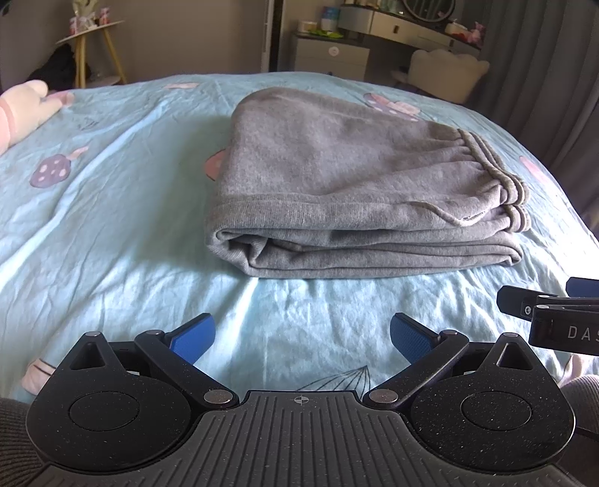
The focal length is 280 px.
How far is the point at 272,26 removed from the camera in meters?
1.189

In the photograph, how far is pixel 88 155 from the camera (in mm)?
296

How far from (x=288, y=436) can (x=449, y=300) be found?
203mm

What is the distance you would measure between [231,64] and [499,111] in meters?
1.671

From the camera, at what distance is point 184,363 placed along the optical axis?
7.4 cm

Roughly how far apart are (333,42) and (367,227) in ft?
4.695

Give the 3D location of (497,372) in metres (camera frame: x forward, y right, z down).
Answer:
(0.061, 0.056, 0.036)

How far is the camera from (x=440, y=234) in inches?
7.90

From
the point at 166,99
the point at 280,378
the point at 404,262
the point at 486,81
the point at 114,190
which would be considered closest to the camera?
the point at 280,378

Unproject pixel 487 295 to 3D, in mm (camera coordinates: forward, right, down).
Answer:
(216, 171, 44)

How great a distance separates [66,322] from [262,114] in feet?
0.884

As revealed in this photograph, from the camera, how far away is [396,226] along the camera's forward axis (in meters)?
0.182

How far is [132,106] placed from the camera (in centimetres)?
41.0

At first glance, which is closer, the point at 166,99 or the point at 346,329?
the point at 346,329

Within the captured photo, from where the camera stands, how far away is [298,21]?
4.236 ft

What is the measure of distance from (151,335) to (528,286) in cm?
32.7

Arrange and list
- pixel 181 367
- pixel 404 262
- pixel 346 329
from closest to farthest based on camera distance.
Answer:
pixel 181 367
pixel 346 329
pixel 404 262

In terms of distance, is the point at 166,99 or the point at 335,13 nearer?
the point at 166,99

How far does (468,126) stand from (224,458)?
694 millimetres

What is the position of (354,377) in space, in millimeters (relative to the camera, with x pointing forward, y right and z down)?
(164, 34, 82)

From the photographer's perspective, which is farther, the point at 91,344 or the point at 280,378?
the point at 280,378

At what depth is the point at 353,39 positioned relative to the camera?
4.040ft

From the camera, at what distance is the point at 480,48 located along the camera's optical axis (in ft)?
3.796
